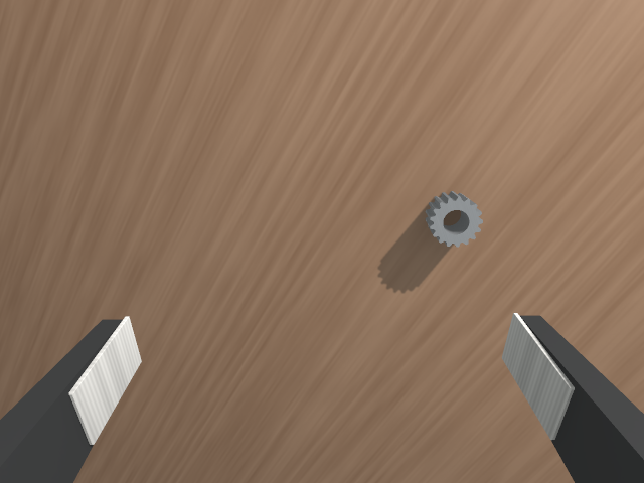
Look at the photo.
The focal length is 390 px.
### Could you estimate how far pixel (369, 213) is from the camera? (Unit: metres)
approximately 0.22 m

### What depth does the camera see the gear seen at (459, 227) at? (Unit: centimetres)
approximately 21 cm

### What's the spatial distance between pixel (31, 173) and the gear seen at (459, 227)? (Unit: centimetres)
approximately 26 cm

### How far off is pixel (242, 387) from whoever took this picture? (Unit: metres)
approximately 0.27 m

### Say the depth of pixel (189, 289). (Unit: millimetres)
approximately 252 mm

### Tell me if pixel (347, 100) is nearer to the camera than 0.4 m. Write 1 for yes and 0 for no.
1

